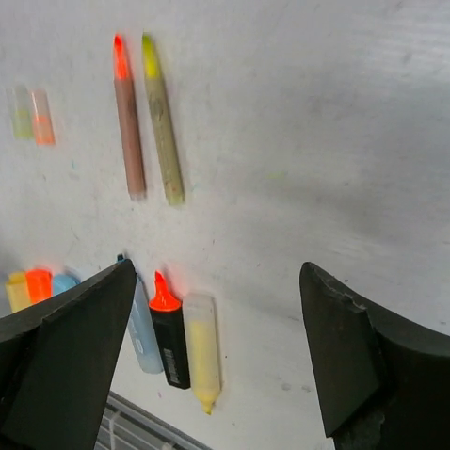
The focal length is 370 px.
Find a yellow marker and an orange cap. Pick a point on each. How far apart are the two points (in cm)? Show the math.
Yellow marker: pixel (154, 82), depth ≈ 22.6 cm
Orange cap: pixel (163, 301), depth ≈ 27.1 cm
Difference in the image plane ≈ 14.4 cm
Depth difference = 27.1 − 22.6 = 4.5 cm
Distance = √(difference in the image plane² + depth difference²) = √(14.4² + 4.5²) = 15.1 cm
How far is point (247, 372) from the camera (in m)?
0.271
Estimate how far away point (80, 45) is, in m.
0.253
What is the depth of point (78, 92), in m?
0.266
